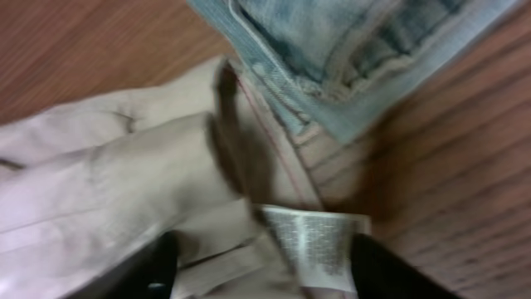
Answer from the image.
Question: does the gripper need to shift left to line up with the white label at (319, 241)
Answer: No

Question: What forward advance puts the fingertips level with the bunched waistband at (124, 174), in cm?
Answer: About 2 centimeters

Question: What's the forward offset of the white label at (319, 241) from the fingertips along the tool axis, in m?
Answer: About 0.01 meters

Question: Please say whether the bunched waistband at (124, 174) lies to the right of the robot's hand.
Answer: No

